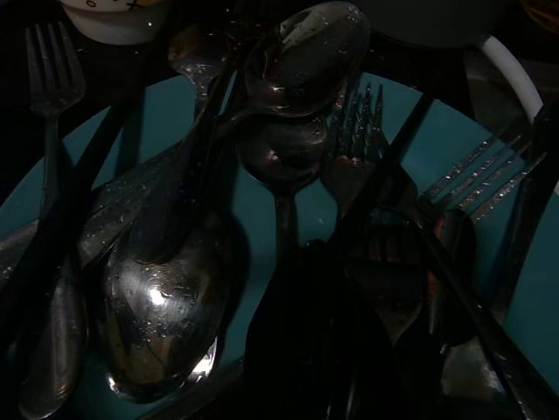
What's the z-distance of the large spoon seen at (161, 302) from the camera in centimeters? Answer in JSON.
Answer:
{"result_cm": 11.3}
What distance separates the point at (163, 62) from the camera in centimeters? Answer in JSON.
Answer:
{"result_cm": 17.1}
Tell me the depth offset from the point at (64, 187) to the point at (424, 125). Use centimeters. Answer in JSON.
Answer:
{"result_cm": 3.4}
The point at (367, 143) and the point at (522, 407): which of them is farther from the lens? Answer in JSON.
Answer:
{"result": "point at (367, 143)"}
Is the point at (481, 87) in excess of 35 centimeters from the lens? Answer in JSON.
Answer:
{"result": false}
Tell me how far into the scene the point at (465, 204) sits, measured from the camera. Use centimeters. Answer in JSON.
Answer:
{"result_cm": 14.3}
